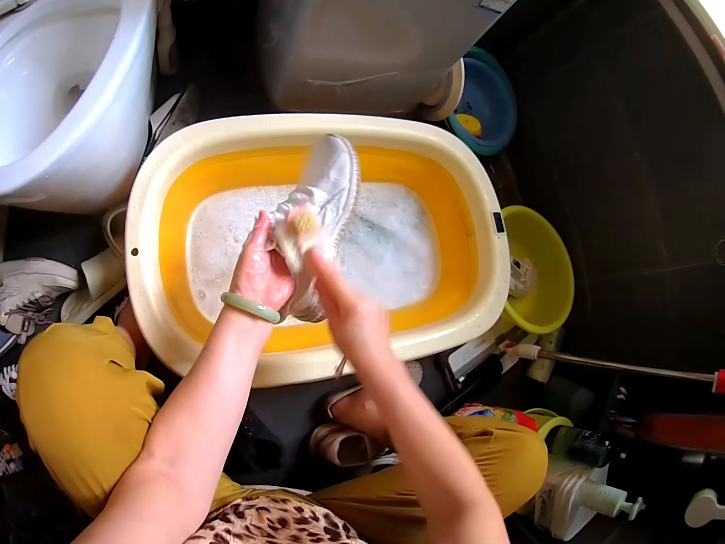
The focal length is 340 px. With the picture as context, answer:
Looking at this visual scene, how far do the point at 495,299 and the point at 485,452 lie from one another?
1.213ft

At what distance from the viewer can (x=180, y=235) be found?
1.957 ft

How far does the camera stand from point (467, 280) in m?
0.783

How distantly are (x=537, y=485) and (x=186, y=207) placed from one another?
2.575 feet

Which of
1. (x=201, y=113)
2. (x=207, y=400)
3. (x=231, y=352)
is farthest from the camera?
(x=201, y=113)

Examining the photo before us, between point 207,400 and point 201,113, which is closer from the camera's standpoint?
point 207,400

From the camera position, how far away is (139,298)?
442 millimetres

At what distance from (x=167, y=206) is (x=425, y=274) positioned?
1.951 feet

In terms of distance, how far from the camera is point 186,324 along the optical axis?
1.631 feet

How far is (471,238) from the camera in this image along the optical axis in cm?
78.8

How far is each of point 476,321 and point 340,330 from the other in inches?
15.16

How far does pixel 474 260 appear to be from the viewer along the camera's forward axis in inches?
30.76

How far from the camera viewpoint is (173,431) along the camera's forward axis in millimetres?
263

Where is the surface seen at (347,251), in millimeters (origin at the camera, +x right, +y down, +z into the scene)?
(-33, -44, 746)

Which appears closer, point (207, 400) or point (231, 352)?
point (207, 400)

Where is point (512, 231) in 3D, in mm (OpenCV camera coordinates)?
(453, -123, 947)

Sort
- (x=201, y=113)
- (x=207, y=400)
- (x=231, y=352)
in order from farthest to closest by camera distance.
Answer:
(x=201, y=113), (x=231, y=352), (x=207, y=400)

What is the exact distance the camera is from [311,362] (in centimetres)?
52.4

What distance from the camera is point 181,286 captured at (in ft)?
1.851

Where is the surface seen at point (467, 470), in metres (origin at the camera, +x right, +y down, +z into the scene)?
(0.124, 0.214, 0.317)

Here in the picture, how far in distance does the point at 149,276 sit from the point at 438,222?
65.8cm

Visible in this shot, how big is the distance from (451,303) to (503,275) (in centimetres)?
14.0
